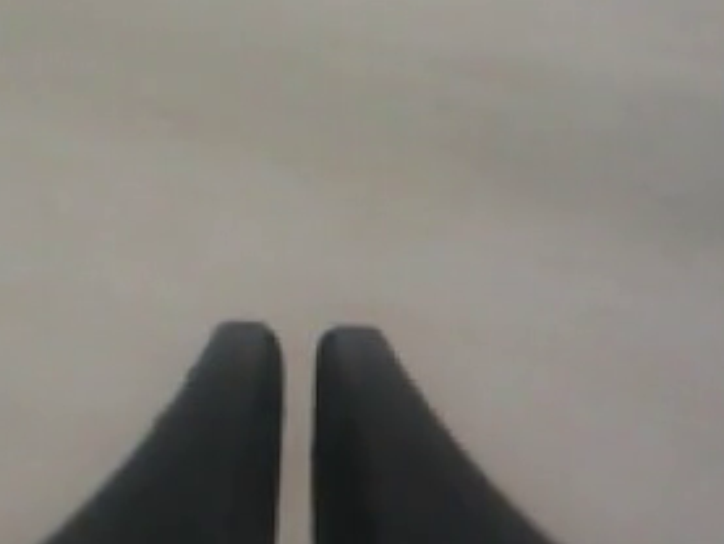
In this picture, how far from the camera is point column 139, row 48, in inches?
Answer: about 18.1 in
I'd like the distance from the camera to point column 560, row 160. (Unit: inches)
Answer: about 17.6 in
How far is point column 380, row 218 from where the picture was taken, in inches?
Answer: about 16.0 in
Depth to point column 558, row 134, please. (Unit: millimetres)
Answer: about 456 mm
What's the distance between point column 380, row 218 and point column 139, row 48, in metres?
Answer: about 0.120 m
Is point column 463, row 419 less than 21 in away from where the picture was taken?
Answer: yep
